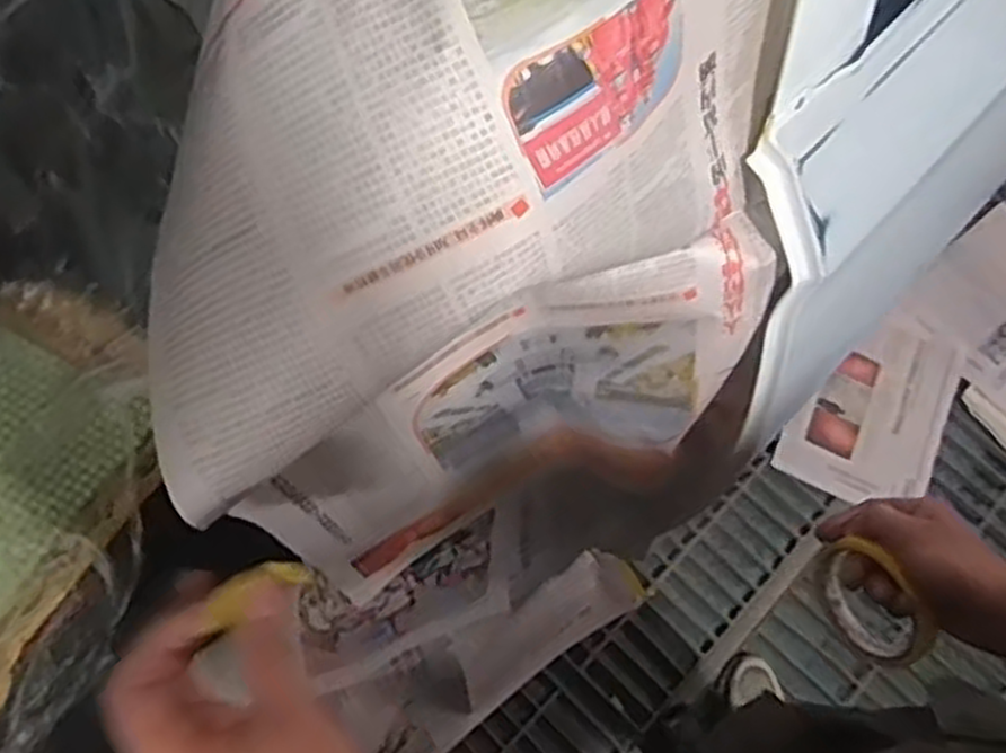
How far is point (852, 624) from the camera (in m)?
0.605
